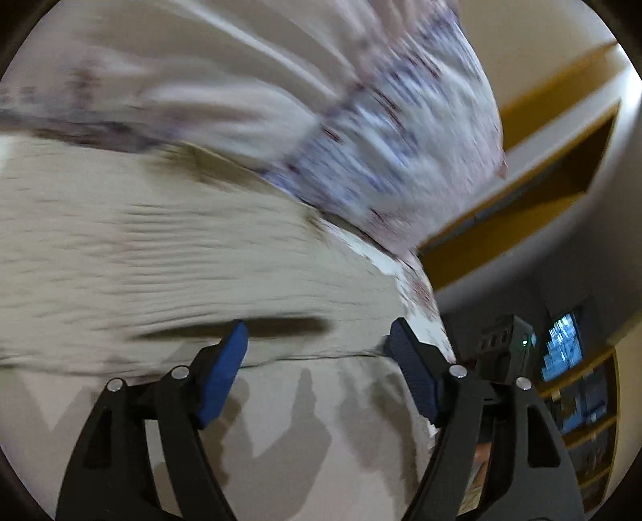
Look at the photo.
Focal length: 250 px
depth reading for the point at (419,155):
32 cm
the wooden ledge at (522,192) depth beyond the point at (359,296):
100 cm
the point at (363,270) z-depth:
38 cm
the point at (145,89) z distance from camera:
11 cm
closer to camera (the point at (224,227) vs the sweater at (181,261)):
the sweater at (181,261)
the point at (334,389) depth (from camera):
20 cm
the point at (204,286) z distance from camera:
16 cm
